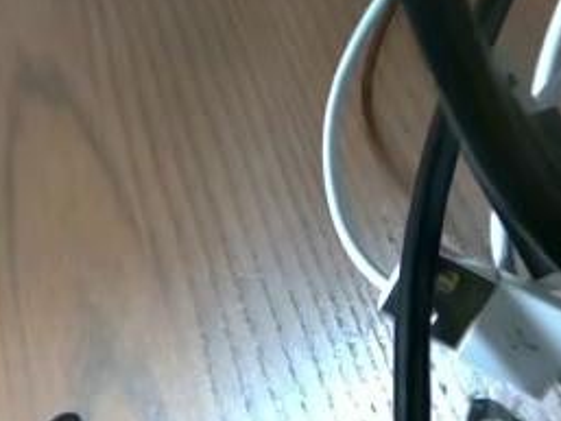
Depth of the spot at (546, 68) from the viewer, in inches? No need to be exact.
Depth: 6 inches.
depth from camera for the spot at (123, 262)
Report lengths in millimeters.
About 224 millimeters from the camera.
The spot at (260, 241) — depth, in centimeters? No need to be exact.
The spot at (260, 241) sits about 19 centimeters away.
